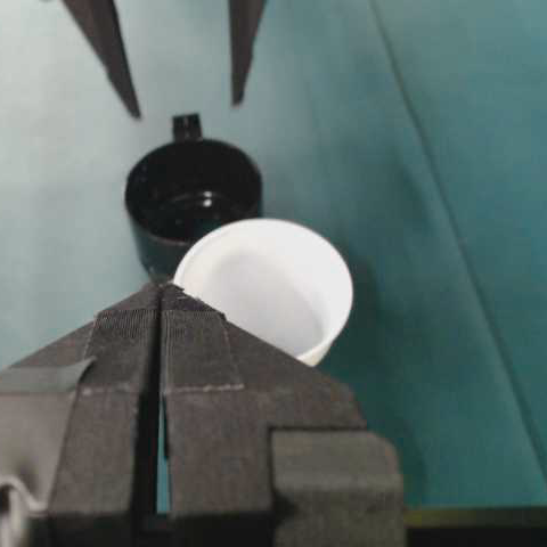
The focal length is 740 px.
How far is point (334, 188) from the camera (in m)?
0.451
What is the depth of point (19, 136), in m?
0.511
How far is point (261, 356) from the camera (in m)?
0.097
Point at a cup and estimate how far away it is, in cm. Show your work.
Location: (279, 282)
Opposite edges: (202, 238), (347, 318)
Apparent size = sqrt((347 - 202)^2 + (318 - 238)^2) = 166 px
True size ≈ 7.9 cm
Distance = focal length * true size / apparent size = 740 * 7.9 / 166 = 35.2 cm
